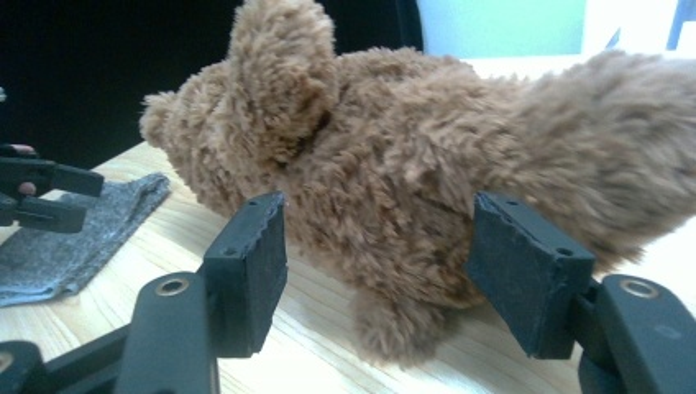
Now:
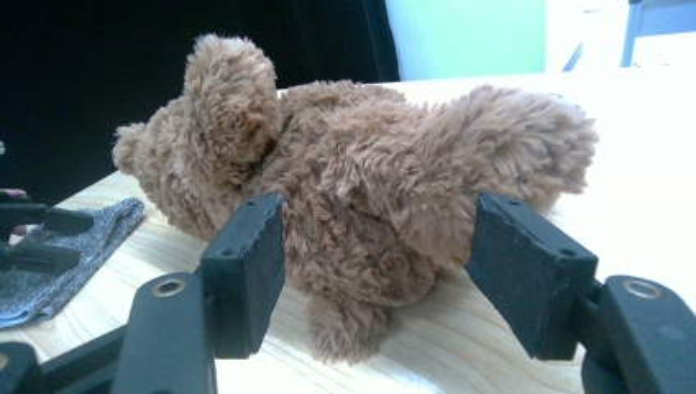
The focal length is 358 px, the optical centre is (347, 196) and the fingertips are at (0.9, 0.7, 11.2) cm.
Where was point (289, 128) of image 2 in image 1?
[345, 100]
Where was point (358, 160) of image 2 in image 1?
[435, 139]
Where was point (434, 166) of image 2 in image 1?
[548, 150]
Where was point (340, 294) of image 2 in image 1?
[395, 291]
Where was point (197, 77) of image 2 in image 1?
[247, 35]
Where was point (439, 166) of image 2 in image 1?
[556, 150]
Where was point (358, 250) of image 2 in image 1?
[424, 244]
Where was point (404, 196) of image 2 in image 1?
[498, 184]
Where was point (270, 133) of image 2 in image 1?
[327, 104]
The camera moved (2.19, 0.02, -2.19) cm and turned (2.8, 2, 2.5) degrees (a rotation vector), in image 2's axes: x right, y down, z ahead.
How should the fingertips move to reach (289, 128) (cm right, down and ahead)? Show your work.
Same point in image 1: (345, 100)
Lens distortion: small
Without the rotation = (345, 100) rotated by (-2.8, -2, -2.5) degrees = (329, 119)
Shift in x = 329 - 289 = 40 px
Pixels from centre = 329 - 347 = -18 px
Depth = (focal length * move right - pixels from centre * move ahead) / shift = (358 * 2.19 - (-18) * (-2.19)) / 40 = (784.02 - 39.42) / 40 = 744.6 / 40 = 18.6 cm
Right of the camera = (x - centre x) * depth / focal length = (289 - 347) * 18.6 / 358 = -3.0 cm
Down from the camera = (y - centre y) * depth / focal length = (128 - 196) * 18.6 / 358 = -3.5 cm
Offset = (right, down, depth) - fingertips = (-3.0, -3.5, 18.6) - (0.9, 0.7, 11.2) = (-3.9, -4.2, 7.4) cm
Would closing now pinch that exact spot? no
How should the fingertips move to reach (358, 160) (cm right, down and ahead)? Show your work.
Same point in image 1: (435, 139)
Lens distortion: small
Without the rotation = (435, 139) rotated by (-2.8, -2, -2.5) degrees = (419, 154)
Shift in x = 419 - 358 = 61 px
Pixels from centre = 419 - 347 = 72 px
Depth = (focal length * move right - pixels from centre * move ahead) / shift = (358 * 2.19 - 72 * (-2.19)) / 61 = (784.02 - (-157.68)) / 61 = 941.7 / 61 = 15.4 cm
Right of the camera = (x - centre x) * depth / focal length = (358 - 347) * 15.4 / 358 = 0.5 cm
Down from the camera = (y - centre y) * depth / focal length = (160 - 196) * 15.4 / 358 = -1.5 cm
Offset = (right, down, depth) - fingertips = (0.5, -1.5, 15.4) - (0.9, 0.7, 11.2) = (-0.4, -2.2, 4.2) cm
Would closing now pinch that exact spot? no
